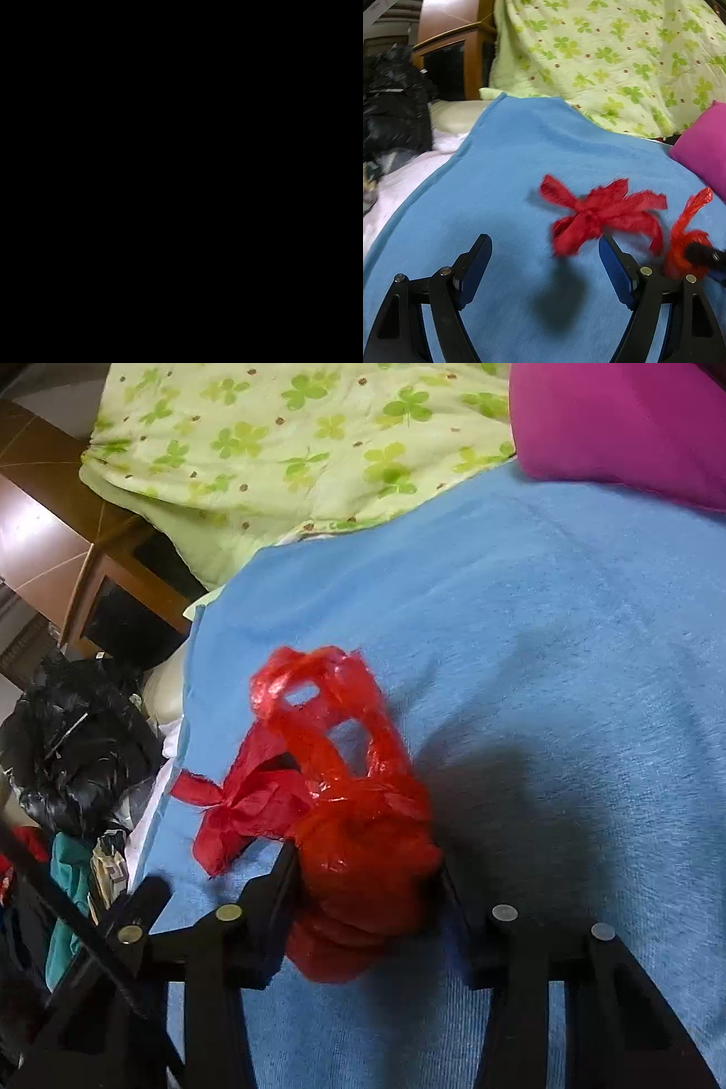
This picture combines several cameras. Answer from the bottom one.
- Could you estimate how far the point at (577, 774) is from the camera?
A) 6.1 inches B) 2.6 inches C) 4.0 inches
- C) 4.0 inches
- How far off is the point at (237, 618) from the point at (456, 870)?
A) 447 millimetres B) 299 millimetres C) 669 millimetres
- A) 447 millimetres
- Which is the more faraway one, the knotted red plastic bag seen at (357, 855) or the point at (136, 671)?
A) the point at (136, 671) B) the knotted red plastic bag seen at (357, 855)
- A) the point at (136, 671)
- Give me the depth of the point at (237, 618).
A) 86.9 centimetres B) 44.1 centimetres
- B) 44.1 centimetres
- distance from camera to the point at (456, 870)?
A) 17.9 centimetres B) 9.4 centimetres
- B) 9.4 centimetres
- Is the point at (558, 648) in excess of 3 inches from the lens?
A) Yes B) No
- A) Yes
